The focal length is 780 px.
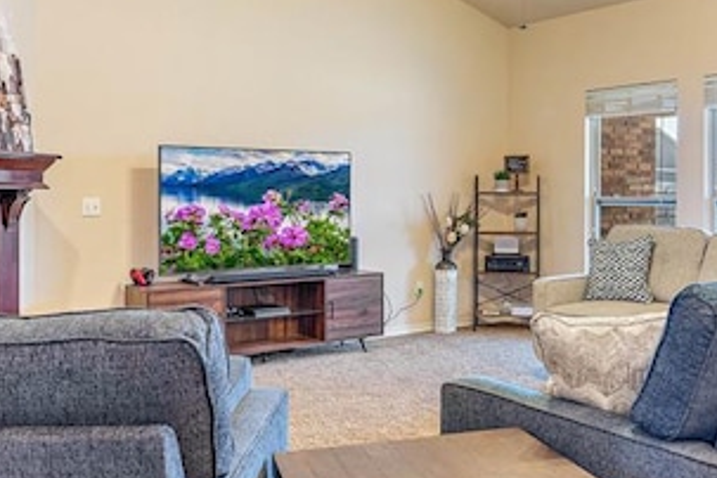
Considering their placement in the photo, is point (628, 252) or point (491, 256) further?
point (491, 256)

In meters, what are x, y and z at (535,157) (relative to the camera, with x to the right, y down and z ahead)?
(1.59, -0.73, 6.78)

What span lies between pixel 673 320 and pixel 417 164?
4890mm

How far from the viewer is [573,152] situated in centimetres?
641

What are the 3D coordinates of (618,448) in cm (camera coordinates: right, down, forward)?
(60, 48, 174)

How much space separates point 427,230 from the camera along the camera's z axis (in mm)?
6564

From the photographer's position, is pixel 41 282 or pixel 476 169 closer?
pixel 41 282

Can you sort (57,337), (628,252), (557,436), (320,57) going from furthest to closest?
(320,57) → (628,252) → (557,436) → (57,337)

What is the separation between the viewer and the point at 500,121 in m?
7.01

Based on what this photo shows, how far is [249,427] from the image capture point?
1900 mm

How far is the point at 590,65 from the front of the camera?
618cm

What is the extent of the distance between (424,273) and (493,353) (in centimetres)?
120

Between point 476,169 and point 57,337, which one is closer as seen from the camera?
point 57,337

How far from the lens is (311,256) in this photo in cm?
562

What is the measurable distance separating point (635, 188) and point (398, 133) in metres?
1.96

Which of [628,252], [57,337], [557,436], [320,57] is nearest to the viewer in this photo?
[57,337]

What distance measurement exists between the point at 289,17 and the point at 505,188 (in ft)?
7.76

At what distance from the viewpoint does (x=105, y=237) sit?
5221 millimetres

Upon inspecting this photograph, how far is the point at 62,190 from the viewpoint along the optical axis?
509cm

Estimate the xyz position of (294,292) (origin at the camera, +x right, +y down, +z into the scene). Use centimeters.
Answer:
(-44, 38, 575)

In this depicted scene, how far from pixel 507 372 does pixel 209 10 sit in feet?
10.4

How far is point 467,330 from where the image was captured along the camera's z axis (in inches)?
257

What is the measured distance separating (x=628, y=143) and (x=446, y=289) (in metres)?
1.89
